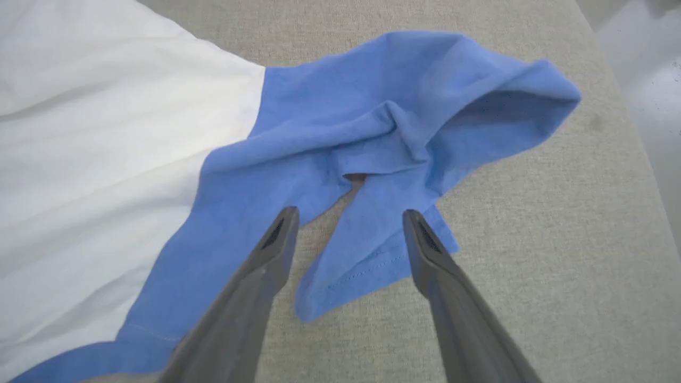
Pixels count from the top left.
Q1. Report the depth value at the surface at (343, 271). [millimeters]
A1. Somewhere near 148 millimeters.

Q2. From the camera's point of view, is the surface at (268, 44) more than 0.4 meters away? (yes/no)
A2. No

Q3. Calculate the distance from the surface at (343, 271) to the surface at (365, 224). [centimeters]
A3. I'd say 2.9 centimeters.

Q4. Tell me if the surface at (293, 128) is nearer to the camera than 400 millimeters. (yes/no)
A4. Yes

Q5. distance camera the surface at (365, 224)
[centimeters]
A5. I'd say 15.5 centimeters.

